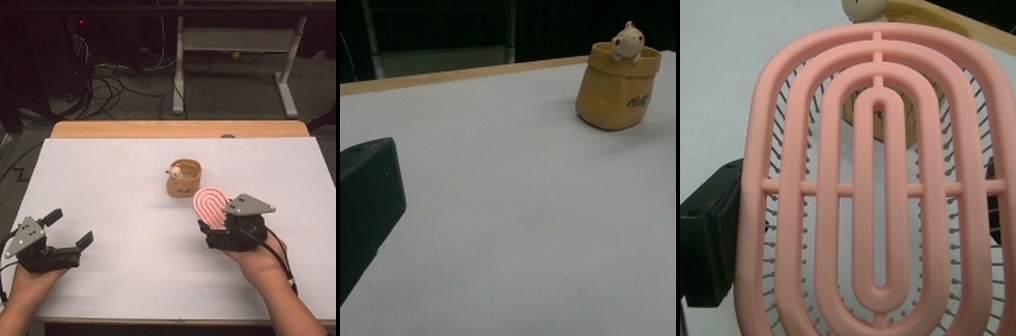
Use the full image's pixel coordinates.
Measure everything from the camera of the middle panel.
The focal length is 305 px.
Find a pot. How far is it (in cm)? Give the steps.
Position in the image: (619, 87)
Opposite edges: (604, 129), (635, 26)
Size in the image = sqrt((635 - 604)**2 + (129 - 26)**2) = 108 px
Physical size ~ 10.3 cm
Depth = focal length * physical size / size in the image = 305 * 10.3 / 108 = 29.1 cm
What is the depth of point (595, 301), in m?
0.163
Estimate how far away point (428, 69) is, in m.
1.666
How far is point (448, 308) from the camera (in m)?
0.153
